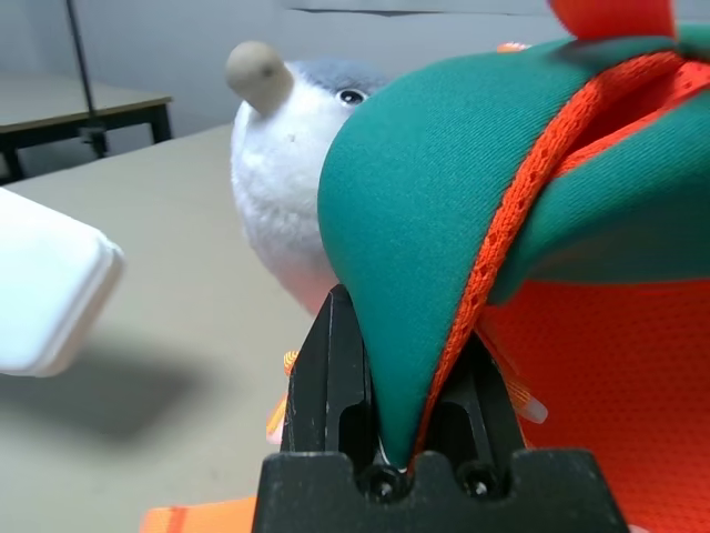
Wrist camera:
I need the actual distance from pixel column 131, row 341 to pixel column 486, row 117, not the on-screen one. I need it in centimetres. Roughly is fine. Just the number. 36
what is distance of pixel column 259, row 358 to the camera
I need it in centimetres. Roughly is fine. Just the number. 35
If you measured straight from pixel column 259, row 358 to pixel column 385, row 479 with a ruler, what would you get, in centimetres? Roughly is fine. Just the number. 29
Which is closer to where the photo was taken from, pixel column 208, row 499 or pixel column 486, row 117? pixel column 486, row 117
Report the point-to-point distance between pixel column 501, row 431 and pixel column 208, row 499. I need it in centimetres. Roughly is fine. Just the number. 22
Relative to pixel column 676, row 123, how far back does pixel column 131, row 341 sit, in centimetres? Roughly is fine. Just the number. 29
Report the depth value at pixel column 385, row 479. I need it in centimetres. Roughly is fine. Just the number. 7
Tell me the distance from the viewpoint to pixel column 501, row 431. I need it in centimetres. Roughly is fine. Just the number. 7
